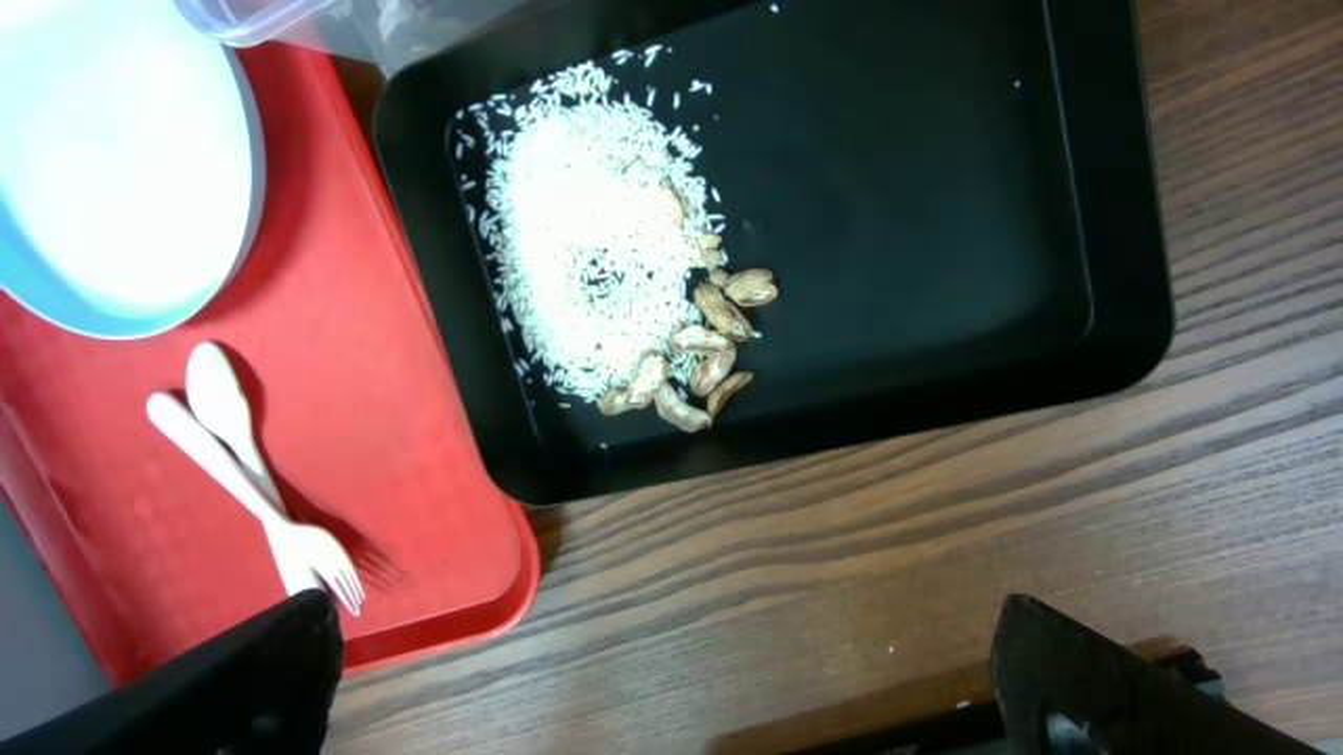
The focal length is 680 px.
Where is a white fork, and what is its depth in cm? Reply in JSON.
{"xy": [309, 537], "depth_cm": 35.5}
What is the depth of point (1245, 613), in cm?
29.1
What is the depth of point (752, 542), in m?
0.324
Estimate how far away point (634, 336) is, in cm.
30.5
